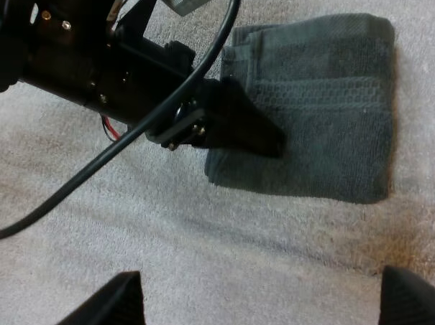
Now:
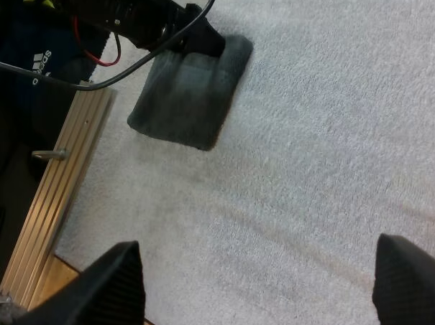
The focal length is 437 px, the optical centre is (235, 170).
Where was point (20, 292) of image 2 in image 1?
out of view
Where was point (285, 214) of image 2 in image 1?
[124, 197]
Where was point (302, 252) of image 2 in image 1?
[146, 232]
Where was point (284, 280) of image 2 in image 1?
[131, 265]
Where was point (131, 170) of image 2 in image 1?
out of view
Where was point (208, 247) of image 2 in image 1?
[44, 246]
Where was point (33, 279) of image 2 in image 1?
out of view
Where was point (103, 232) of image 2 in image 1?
out of view
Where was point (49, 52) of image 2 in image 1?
out of view
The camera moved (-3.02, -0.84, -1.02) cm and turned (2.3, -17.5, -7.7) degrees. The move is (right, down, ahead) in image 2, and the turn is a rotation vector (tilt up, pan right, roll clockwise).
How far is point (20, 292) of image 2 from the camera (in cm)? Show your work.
Same point in image 1: out of view, so can't triangulate
Estimated depth ≈ 66.9 cm
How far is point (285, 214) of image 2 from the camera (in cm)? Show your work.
Same point in image 1: (124, 197)
Lens distortion: small
With the camera's turn undone = (124, 197) rotated by (-2.3, 17.5, 7.7) degrees = (256, 208)
Parallax in x = 256 - 285 = -29 px
Pixels from centre = 256 - 235 = 21 px
Depth = (focal length · move right - pixels from centre · move ahead) / parallax = (437 · (-3.02) - 21 · (-1.02)) / (-29) = (-1319.74 - (-21.42)) / (-29) = -1298.32 / (-29) = 44.8 cm
